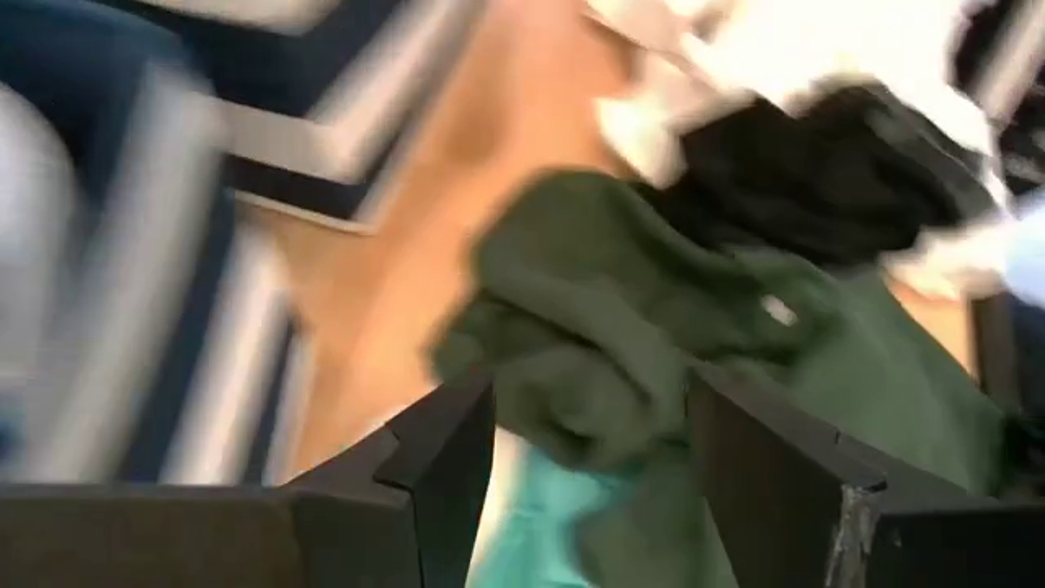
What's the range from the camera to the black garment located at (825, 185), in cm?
~38.1 centimetres

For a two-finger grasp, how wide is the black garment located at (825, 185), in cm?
~12.1 centimetres

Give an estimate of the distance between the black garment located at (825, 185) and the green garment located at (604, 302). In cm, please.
~18.5 centimetres

